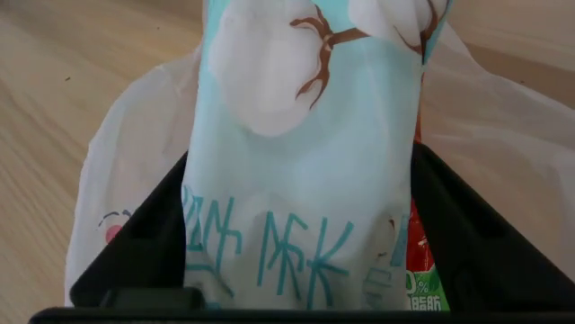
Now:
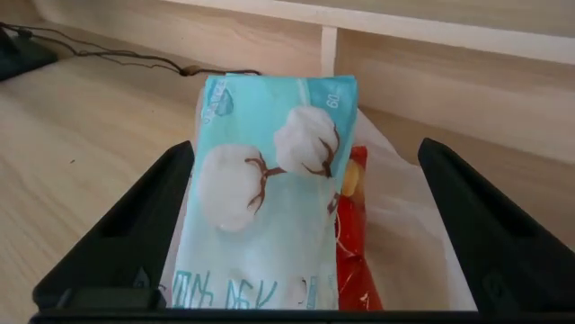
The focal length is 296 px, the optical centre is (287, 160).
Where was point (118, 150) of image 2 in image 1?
[119, 69]
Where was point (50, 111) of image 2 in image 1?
[45, 25]
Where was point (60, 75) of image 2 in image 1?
out of view
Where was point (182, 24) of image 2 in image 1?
out of view
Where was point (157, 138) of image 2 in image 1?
[163, 57]
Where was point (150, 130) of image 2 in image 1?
[155, 49]
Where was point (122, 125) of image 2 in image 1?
[124, 42]
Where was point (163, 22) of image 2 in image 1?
out of view
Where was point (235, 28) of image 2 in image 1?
out of view
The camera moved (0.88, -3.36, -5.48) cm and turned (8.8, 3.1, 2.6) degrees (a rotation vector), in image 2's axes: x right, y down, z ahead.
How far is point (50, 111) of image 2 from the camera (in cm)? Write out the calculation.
Same point in image 1: (45, 25)
Lens distortion: small
Without the rotation = (45, 25) rotated by (-8.8, -3.1, -2.6) degrees = (26, 83)
Parallax in y = 83 - 111 = -28 px
Pixels from centre = 83 - 160 = -77 px
Depth = (focal length × move down - pixels from centre × move ahead) / parallax = (296 × (-3.36) - (-77) × (-5.48)) / (-28) = (-994.56 - 421.96) / (-28) = -1416.52 / (-28) = 50.6 cm
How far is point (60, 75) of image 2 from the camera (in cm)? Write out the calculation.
Same point in image 1: out of view, so can't triangulate
Estimated depth ≈ 60.3 cm
